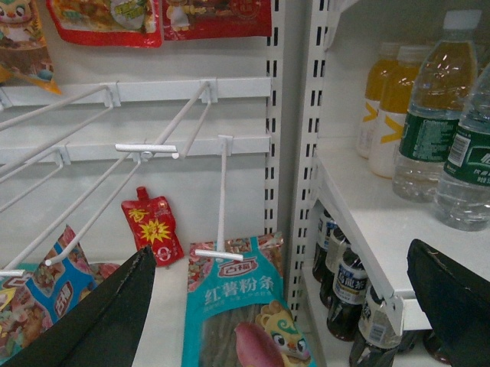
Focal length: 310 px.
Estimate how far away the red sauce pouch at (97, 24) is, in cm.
41.2
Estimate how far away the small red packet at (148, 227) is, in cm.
60.6
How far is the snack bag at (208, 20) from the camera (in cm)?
41.9
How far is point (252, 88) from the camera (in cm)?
48.8
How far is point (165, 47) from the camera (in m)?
0.462
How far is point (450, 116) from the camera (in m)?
0.346
